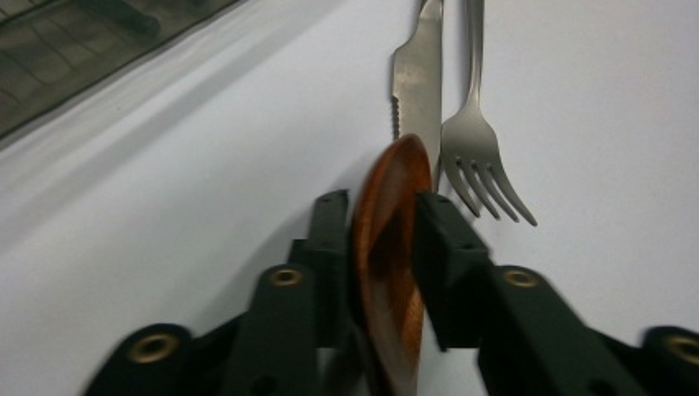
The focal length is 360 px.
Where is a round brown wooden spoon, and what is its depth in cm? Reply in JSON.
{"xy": [399, 177], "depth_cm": 9.8}
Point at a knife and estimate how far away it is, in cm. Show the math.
Position in the image: (416, 101)
Endpoints: (392, 92), (440, 93)
Apparent size = √((440 - 392)² + (93 - 92)²) = 48 px
True size ≈ 2.0 cm
Distance = focal length × true size / apparent size = 360 × 2.0 / 48 = 15.0 cm
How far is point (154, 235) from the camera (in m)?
0.11
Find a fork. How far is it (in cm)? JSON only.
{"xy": [469, 139], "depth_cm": 13.5}
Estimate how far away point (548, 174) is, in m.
0.14
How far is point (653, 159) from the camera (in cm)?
14.5
